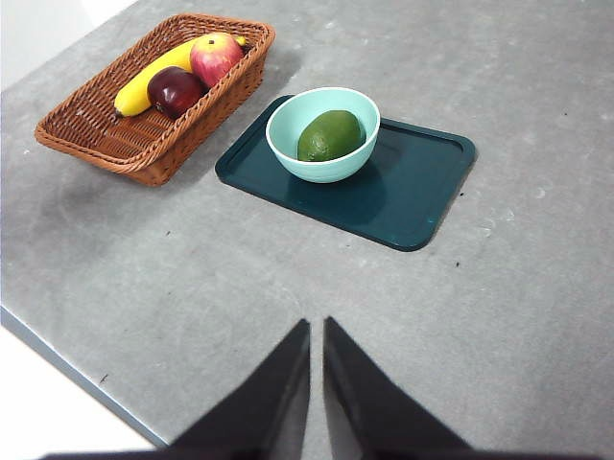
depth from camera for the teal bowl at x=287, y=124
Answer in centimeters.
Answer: 46.7 cm
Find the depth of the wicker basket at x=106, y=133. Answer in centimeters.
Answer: 58.2 cm
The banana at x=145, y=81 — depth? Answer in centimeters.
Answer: 57.0 cm
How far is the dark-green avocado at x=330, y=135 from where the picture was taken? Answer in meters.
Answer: 0.444 m
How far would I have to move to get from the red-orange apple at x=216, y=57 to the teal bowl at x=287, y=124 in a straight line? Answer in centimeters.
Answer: 15.9 cm
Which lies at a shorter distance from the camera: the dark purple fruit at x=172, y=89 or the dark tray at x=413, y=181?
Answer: the dark tray
